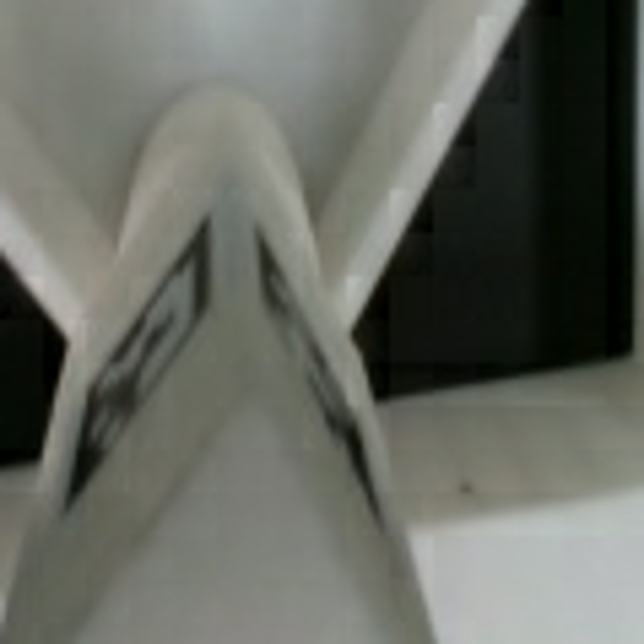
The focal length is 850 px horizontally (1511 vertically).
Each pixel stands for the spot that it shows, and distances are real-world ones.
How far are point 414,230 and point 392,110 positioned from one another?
0.018m

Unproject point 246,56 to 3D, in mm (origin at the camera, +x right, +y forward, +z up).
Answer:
(-13, 151, 27)

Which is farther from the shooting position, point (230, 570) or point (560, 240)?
point (560, 240)

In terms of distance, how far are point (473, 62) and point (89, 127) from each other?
0.067 m

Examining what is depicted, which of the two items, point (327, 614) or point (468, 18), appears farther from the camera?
point (468, 18)

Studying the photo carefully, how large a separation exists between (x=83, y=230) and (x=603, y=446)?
91 millimetres

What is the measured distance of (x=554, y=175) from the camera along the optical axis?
0.163m

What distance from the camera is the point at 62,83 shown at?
0.483 ft

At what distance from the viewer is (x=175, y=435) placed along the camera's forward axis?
65 millimetres

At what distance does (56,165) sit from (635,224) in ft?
0.350

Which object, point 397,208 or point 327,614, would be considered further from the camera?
point 397,208

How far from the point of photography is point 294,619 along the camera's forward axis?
2.63 inches

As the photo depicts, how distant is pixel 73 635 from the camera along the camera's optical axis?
0.066 m

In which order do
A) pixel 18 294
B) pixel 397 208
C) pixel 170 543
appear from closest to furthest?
pixel 170 543 < pixel 397 208 < pixel 18 294

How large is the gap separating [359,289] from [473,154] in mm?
39

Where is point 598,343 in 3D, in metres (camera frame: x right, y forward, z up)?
(0.052, 0.171, -0.002)

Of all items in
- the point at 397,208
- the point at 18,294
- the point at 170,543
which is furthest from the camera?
the point at 18,294

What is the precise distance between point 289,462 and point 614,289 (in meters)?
0.119

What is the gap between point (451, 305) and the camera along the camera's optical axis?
16.6cm

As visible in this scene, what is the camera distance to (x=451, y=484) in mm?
148

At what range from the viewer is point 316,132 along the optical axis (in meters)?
0.155

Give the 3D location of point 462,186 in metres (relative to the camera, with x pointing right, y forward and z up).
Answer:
(0.026, 0.162, 0.014)

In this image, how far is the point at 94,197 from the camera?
152 mm
